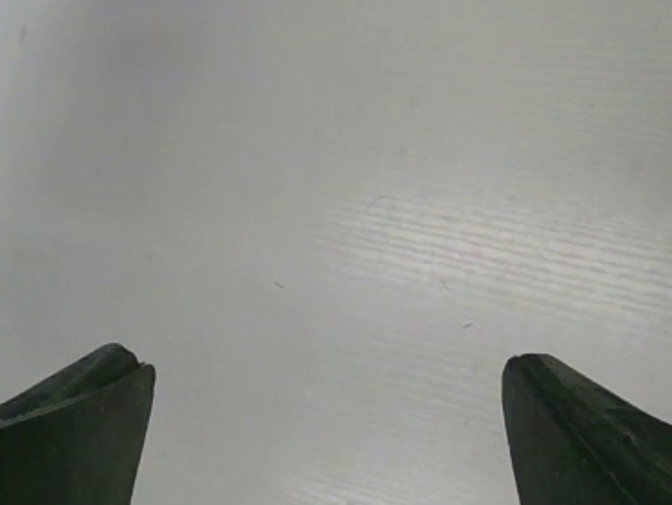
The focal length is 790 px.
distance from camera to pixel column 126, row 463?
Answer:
13.8 centimeters
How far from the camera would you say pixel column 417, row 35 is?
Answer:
41.4 centimeters
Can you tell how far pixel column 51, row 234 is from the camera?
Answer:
50.7 centimeters
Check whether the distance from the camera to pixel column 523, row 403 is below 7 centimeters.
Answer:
no
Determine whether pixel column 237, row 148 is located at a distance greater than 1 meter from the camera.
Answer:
no
